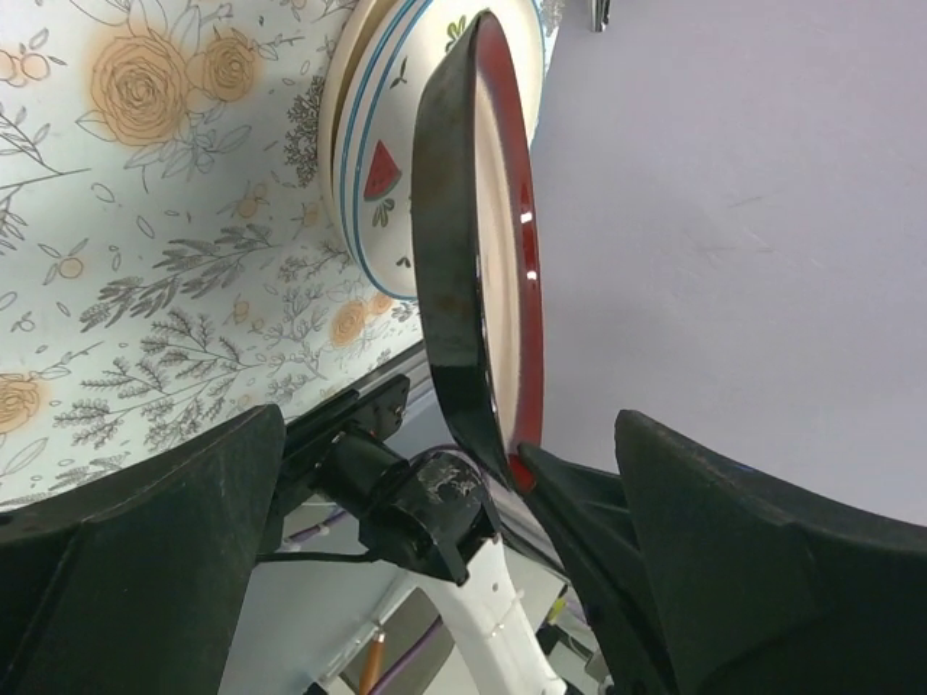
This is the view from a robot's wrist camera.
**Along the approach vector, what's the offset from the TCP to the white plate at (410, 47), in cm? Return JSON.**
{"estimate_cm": 22.7}

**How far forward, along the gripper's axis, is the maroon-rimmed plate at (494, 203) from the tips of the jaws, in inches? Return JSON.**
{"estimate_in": 6.6}

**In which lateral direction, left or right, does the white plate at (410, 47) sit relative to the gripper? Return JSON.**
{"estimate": "left"}

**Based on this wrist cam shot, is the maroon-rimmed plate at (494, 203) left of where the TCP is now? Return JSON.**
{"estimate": false}

